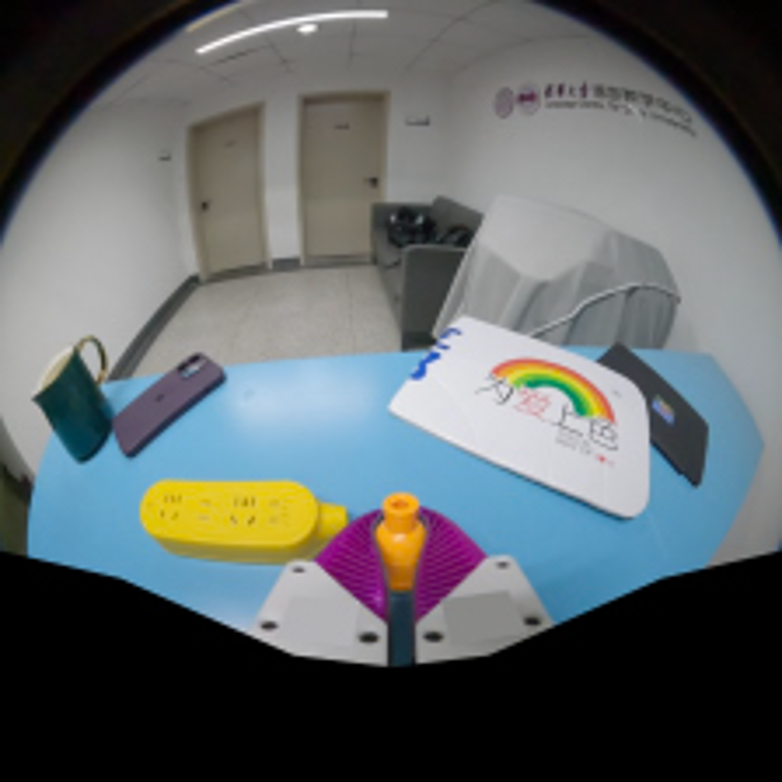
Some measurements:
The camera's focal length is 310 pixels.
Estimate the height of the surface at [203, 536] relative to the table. 3.3 cm
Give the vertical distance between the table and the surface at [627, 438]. 1.6 cm
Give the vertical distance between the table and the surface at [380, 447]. 0.0 cm
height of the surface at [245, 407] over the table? 0.0 cm
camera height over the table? 22.1 cm
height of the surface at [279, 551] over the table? 2.6 cm
